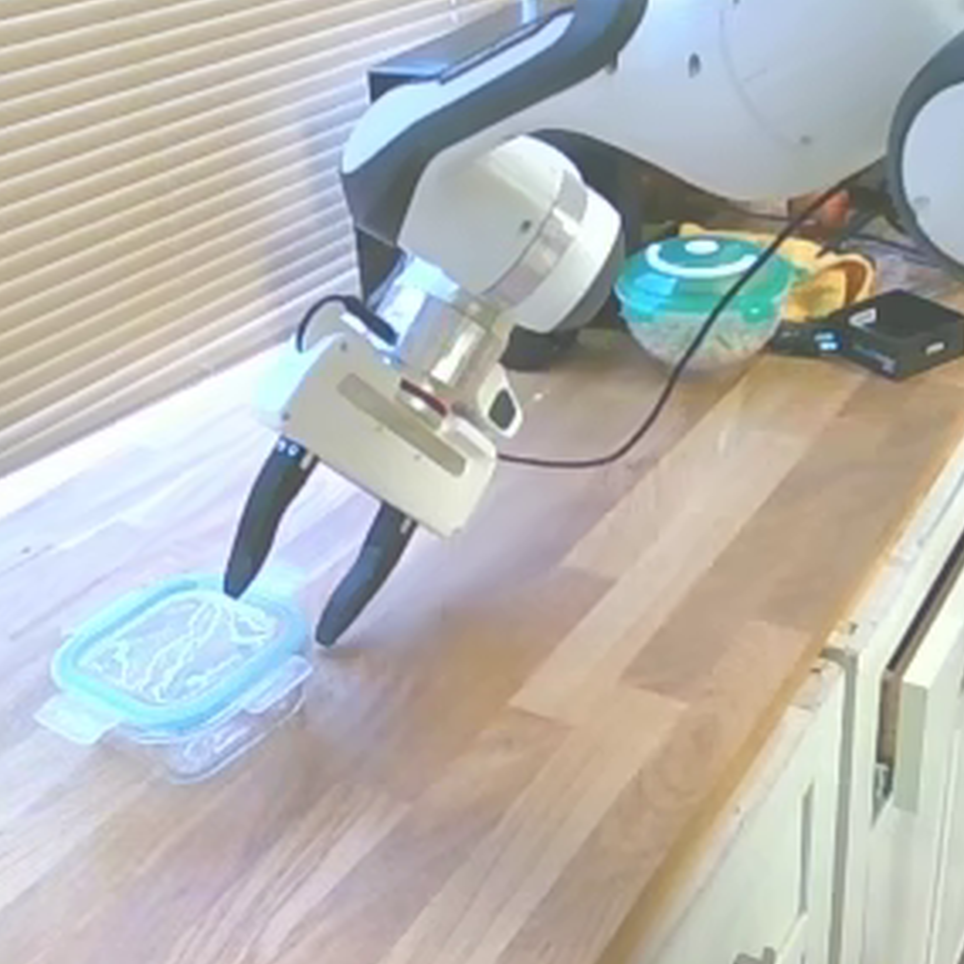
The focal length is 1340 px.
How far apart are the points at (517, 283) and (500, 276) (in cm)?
1.1
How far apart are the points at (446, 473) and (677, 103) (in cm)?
36.5
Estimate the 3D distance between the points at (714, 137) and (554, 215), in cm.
17.2
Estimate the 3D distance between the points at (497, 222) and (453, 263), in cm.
3.7
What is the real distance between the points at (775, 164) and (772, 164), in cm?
0.2
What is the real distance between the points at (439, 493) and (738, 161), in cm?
36.9
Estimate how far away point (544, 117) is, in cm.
67.4
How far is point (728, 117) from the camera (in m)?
0.61
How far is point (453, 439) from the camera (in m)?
0.91
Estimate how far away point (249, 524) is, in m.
0.83
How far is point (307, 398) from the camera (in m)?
0.81
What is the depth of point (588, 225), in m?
0.79
